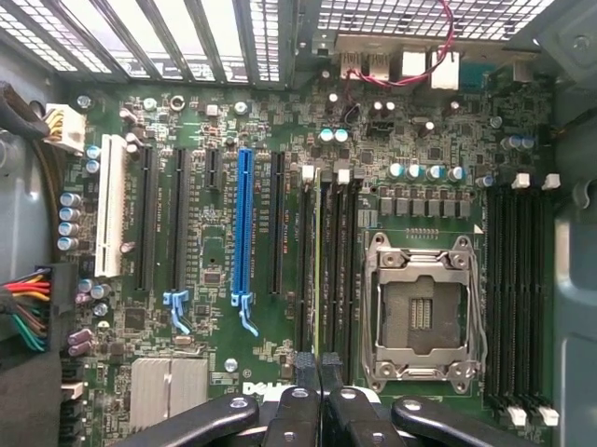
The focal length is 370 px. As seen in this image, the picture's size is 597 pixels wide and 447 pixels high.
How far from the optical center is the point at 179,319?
0.739 feet

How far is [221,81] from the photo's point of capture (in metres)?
0.233

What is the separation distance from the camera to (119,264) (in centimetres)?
23.0

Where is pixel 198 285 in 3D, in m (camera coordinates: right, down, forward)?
(-0.064, 0.037, 0.234)

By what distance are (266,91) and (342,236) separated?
10.8 centimetres

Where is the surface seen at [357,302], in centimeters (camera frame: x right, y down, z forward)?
(3.9, 4.8, 23.6)

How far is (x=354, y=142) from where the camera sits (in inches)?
9.56

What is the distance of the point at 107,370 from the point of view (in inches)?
9.03

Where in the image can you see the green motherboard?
[210, 265]

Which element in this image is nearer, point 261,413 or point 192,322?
point 261,413

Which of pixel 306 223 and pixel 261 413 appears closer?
pixel 261 413

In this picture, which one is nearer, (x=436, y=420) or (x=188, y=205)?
(x=436, y=420)

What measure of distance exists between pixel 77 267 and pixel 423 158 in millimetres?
232

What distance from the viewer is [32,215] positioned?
0.215m

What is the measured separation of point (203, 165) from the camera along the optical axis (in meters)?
0.237

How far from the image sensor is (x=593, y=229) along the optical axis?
0.725ft

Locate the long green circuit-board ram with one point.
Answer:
(317, 262)

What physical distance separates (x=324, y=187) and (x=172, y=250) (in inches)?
4.08

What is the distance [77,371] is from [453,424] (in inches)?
8.93
